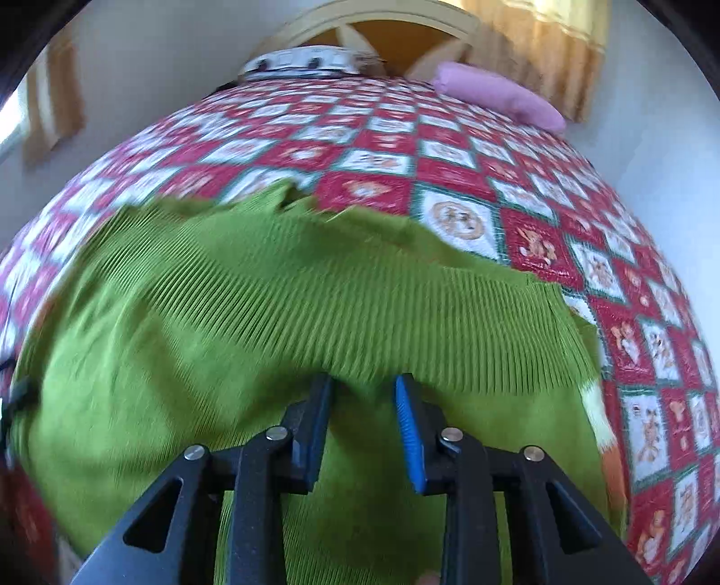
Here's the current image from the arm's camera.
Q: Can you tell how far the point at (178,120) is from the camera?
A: 49.4 cm.
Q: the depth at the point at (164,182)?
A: 24.2 cm.
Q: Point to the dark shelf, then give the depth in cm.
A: Can't see any dark shelf.
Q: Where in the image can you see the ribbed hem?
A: (341,315)
